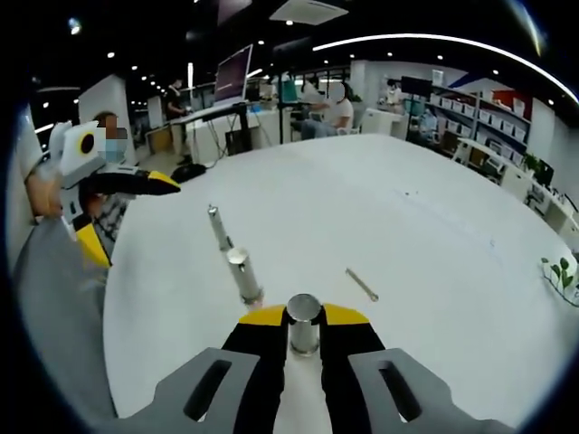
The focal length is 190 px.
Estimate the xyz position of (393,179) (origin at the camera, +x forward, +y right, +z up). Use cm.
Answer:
(42.4, 23.2, 10.2)

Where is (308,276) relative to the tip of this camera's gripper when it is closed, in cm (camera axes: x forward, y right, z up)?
(8.6, 0.8, -0.1)

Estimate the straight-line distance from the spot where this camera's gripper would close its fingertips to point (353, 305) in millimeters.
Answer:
78

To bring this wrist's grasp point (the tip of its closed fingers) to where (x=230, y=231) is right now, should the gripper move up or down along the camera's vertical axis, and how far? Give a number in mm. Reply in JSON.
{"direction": "up", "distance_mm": 45}

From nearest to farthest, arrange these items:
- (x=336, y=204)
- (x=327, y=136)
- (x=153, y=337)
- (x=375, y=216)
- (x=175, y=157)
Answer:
(x=153, y=337) < (x=375, y=216) < (x=336, y=204) < (x=327, y=136) < (x=175, y=157)

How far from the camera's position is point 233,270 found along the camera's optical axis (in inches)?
6.04

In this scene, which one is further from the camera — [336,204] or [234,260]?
[336,204]

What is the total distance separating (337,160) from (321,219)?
29.0 centimetres

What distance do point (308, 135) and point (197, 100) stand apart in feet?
12.384

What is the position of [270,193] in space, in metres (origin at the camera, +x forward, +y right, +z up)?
(0.369, -0.054, 0.054)

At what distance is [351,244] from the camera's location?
25.1cm

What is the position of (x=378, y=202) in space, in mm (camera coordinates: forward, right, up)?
(335, 149, 33)

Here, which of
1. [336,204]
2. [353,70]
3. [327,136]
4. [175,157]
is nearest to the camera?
[336,204]

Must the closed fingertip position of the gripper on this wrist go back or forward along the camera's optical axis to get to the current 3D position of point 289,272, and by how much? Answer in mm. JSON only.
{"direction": "forward", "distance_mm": 91}

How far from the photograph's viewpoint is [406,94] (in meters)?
2.972

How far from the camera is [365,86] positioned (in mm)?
4214

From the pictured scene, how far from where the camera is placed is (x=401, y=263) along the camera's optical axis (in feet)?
0.714

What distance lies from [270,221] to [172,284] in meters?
0.173

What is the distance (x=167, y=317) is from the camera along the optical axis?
0.510 feet

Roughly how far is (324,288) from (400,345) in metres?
0.103

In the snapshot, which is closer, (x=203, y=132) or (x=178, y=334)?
(x=178, y=334)

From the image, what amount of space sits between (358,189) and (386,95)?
4.788m

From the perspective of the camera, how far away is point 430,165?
0.543 metres

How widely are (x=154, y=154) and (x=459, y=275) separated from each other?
5873 millimetres

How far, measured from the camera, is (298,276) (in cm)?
21.1

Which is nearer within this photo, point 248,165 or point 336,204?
point 336,204

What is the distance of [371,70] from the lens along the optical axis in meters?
3.925
